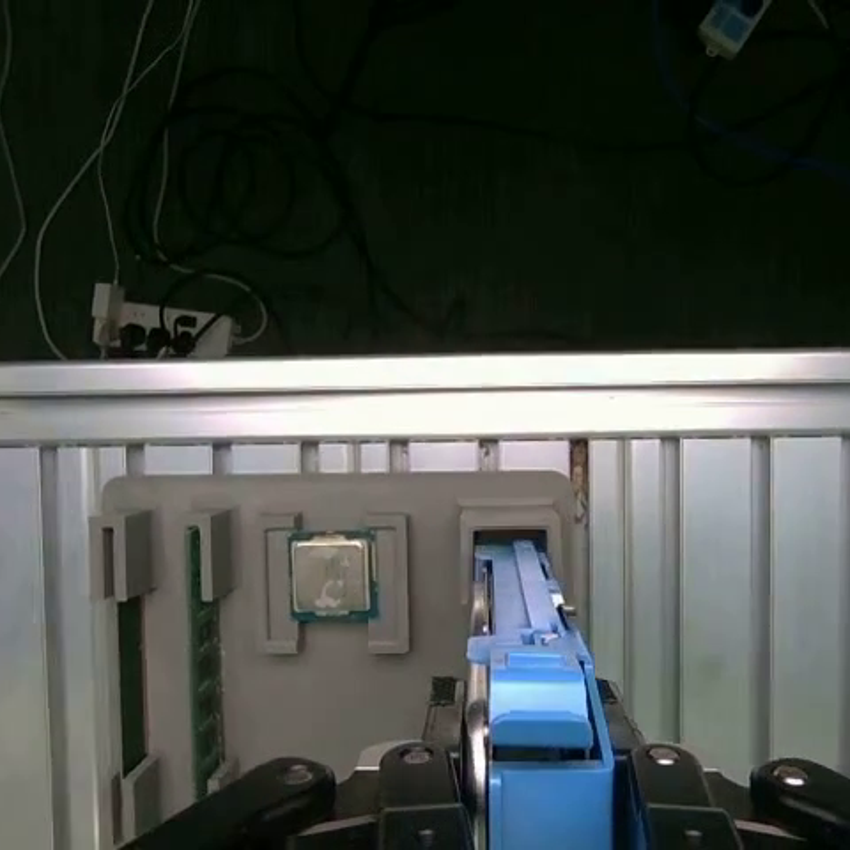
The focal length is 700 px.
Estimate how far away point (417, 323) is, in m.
1.121
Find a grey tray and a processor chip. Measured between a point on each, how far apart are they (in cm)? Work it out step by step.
Grey tray: pixel (340, 505), depth ≈ 29.9 cm
Processor chip: pixel (330, 578), depth ≈ 29.1 cm
Gap in the image plane ≈ 2.9 cm
Depth gap = 29.9 - 29.1 = 0.8 cm
Straight-line distance = √(gap in the image plane² + depth gap²) = √(2.9² + 0.8²) = 3.0 cm
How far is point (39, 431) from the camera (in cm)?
31.2
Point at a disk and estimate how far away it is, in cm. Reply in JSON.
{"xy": [535, 689], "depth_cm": 11.9}
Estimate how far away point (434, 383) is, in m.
0.307
